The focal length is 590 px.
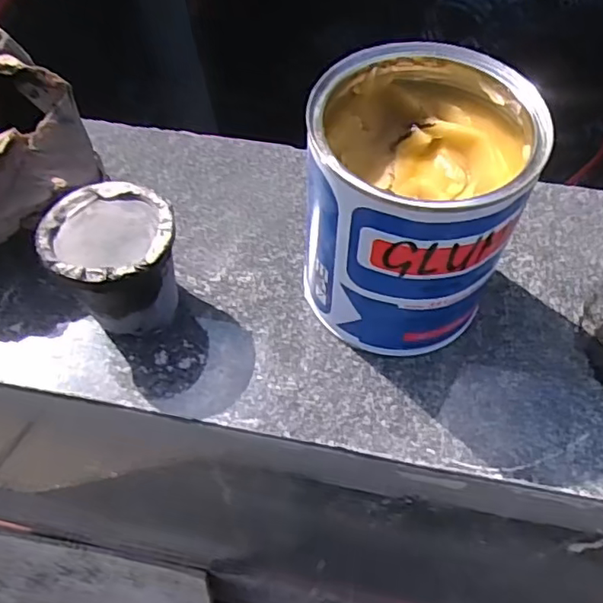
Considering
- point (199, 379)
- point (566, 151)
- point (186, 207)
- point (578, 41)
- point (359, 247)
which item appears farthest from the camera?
point (566, 151)

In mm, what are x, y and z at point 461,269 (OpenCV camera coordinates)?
(71, -14, 261)

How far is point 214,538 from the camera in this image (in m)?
1.358

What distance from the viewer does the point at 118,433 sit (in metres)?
1.825

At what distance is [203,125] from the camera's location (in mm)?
1317

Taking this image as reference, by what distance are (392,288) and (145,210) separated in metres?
0.132

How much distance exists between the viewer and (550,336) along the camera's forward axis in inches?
13.09

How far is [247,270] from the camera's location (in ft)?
1.188

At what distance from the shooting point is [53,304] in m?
0.357

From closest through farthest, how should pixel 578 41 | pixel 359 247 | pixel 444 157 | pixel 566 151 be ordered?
1. pixel 359 247
2. pixel 444 157
3. pixel 578 41
4. pixel 566 151

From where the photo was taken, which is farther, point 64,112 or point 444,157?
point 64,112

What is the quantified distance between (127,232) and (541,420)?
9.14 inches

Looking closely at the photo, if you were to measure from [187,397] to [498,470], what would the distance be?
163 millimetres

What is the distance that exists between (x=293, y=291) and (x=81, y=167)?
5.76 inches

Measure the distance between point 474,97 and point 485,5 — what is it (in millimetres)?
1478

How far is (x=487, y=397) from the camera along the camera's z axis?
0.314 m

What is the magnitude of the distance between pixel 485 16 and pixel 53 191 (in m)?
1.537

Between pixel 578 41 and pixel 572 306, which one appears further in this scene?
pixel 578 41

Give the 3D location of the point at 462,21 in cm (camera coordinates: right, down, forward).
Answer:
(43.1, -75.0, 158.4)

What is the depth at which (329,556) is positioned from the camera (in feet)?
4.530

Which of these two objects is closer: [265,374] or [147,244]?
[147,244]

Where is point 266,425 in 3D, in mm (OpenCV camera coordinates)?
(-18, 65, 306)

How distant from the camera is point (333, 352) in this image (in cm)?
33.0
